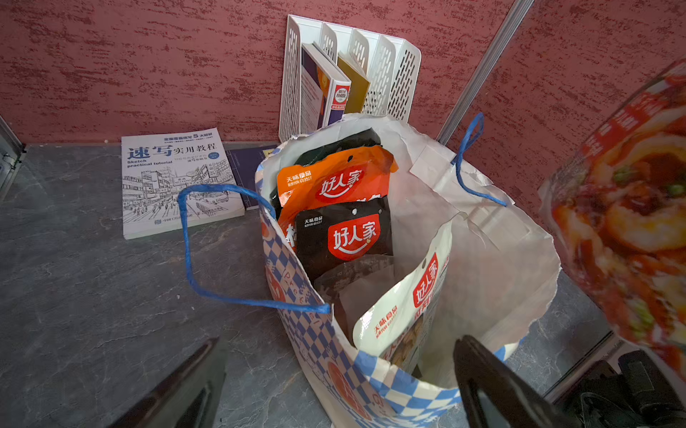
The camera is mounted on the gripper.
What is the current distance between the fingertips and the orange packet near (334,177)? -> 21.3 centimeters
